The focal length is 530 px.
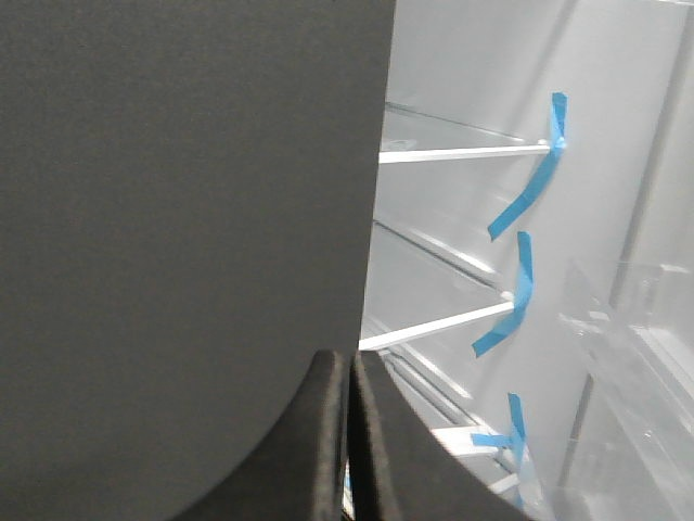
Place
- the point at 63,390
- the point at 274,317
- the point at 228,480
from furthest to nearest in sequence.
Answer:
the point at 274,317, the point at 63,390, the point at 228,480

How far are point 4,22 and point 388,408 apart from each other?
0.643ft

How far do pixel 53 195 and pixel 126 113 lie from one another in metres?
0.045

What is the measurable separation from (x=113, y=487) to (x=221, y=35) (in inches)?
9.94

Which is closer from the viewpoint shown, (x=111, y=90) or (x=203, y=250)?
(x=111, y=90)

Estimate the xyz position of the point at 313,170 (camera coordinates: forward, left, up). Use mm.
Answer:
(296, 19, 36)

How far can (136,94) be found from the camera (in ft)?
0.739

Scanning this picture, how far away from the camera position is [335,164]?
302 mm

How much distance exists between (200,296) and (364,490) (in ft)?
0.740

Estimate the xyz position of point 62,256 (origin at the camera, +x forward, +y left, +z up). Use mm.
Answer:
(236, 126, -9)

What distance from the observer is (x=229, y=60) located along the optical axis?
0.801ft

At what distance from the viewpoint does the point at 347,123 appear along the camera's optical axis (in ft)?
0.967

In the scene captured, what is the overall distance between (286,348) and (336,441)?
0.866 ft

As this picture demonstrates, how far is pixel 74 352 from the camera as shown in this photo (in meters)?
0.259

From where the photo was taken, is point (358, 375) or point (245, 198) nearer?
point (358, 375)

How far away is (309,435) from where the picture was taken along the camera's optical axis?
0.080 meters

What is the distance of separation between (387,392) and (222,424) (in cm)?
26.6

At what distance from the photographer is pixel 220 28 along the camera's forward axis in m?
0.237

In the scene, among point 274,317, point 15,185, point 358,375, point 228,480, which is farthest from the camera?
point 274,317

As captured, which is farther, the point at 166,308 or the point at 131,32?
the point at 166,308

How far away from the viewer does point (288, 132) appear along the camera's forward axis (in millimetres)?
277

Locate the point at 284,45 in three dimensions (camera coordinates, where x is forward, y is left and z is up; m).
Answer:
(0.256, 0.030, 0.092)

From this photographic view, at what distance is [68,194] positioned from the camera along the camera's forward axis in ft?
0.740
